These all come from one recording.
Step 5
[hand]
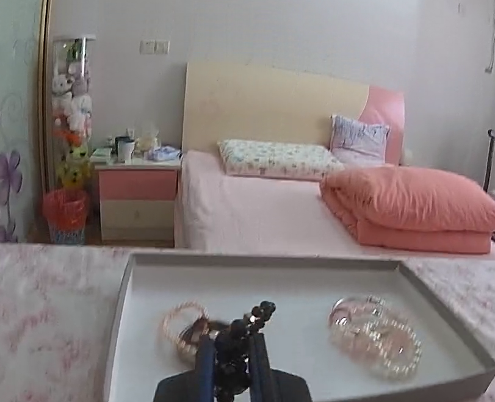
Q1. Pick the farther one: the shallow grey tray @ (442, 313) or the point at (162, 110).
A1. Looks like the point at (162, 110).

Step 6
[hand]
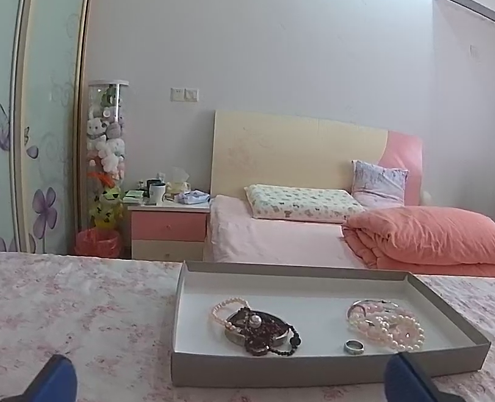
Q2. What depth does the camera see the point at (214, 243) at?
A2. That's 5.6 feet.

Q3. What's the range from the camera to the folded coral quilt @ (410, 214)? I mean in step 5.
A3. The depth is 4.1 feet.

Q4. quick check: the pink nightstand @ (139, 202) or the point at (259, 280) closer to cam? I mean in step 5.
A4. The point at (259, 280), it seems.

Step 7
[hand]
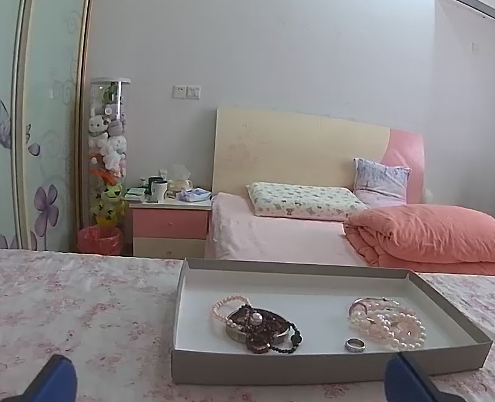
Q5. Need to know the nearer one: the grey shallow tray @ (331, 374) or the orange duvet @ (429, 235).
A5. Going with the grey shallow tray.

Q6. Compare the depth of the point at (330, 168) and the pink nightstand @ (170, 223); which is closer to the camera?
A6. Pretty sure it's the pink nightstand @ (170, 223).

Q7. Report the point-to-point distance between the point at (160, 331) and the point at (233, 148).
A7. Close to 6.6 feet.

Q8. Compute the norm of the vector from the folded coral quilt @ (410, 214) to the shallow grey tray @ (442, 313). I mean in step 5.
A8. About 3.2 feet.

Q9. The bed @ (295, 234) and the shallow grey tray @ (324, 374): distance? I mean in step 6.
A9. Estimated: 4.9 feet.

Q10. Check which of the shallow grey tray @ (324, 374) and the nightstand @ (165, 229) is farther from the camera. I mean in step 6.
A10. The nightstand is farther.

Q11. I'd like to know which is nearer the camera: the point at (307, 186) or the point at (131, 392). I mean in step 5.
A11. The point at (131, 392).

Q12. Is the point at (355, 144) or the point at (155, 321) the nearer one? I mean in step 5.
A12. The closer one is the point at (155, 321).

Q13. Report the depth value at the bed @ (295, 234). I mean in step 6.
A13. Maybe 5.8 feet.

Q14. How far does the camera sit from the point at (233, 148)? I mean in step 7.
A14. About 7.6 feet from the camera.

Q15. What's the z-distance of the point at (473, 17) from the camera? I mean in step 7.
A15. Looks like 7.9 feet.

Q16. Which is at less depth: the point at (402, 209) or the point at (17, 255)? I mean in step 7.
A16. Closer: the point at (17, 255)

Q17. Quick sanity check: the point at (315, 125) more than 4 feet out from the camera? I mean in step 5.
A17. yes

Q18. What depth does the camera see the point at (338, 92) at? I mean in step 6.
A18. 7.9 feet from the camera.

